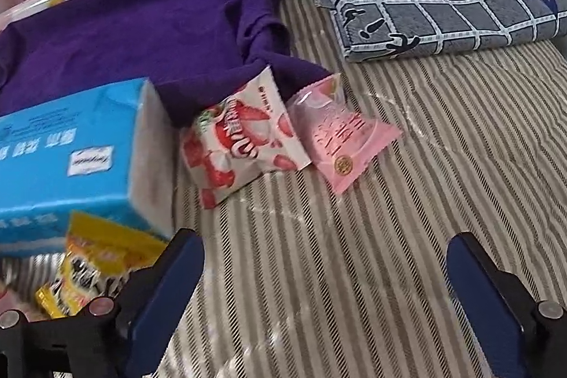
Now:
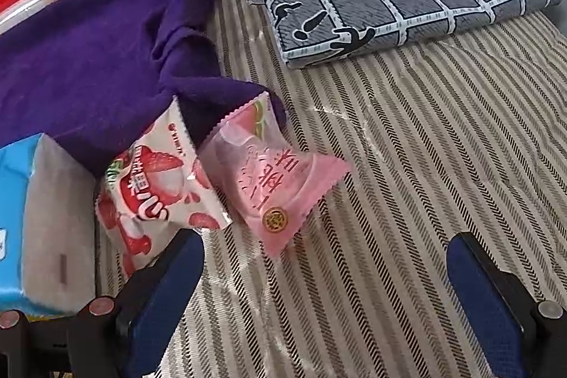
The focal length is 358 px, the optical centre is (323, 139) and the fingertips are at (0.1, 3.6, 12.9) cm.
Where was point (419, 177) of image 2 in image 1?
[448, 150]
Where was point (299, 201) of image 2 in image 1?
[362, 153]
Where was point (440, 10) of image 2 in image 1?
[470, 29]
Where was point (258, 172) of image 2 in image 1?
[334, 127]
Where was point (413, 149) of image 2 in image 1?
[445, 130]
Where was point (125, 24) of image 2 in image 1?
[200, 8]
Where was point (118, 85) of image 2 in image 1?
[197, 58]
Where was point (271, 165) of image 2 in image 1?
[345, 123]
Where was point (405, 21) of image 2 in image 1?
[442, 35]
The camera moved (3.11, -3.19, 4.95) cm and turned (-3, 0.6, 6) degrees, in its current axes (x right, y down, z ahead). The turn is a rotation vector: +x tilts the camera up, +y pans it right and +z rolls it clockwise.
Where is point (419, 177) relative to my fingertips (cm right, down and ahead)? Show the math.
In image 1: (448, 150)
Lens distortion: small
Corrected for the turn = (448, 150) rotated by (3, -0.6, -6) degrees = (443, 118)
Shift in y = 118 − 177 = -59 px
Pixels from centre = 118 − 139 = -21 px
Depth = (focal length × move down − pixels from centre × move ahead) ÷ shift = (358 × (-3.19) − (-21) × 4.95) ÷ (-59) = (-1142.02 − (-103.95)) ÷ (-59) = -1038.07 ÷ (-59) = 17.6 cm
Right of the camera = (x − centre x) × depth ÷ focal length = (419 − 323) × 17.6 ÷ 358 = 4.7 cm
Down from the camera = (y − centre y) × depth ÷ focal length = (177 − 139) × 17.6 ÷ 358 = 1.9 cm
Offset = (right, down, depth) − fingertips = (4.7, 1.9, 17.6) − (0.1, 3.6, 12.9) = (4.6, -1.7, 4.7) cm
Would the fingertips close on that exact spot? no
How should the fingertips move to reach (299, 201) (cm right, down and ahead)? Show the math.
In image 1: (362, 153)
Lens distortion: small
Corrected for the turn = (362, 153) rotated by (3, -0.6, -6) degrees = (358, 130)
Shift in y = 130 − 201 = -71 px
Pixels from centre = 130 − 139 = -9 px
Depth = (focal length × move down − pixels from centre × move ahead) ÷ shift = (358 × (-3.19) − (-9) × 4.95) ÷ (-71) = (-1142.02 − (-44.55)) ÷ (-71) = -1097.47 ÷ (-71) = 15.5 cm
Right of the camera = (x − centre x) × depth ÷ focal length = (299 − 323) × 15.5 ÷ 358 = -1.0 cm
Down from the camera = (y − centre y) × depth ÷ focal length = (201 − 139) × 15.5 ÷ 358 = 2.7 cm
Offset = (right, down, depth) − fingertips = (-1.0, 2.7, 15.5) − (0.1, 3.6, 12.9) = (-1.1, -0.9, 2.6) cm
Would the fingertips close on that exact spot? no
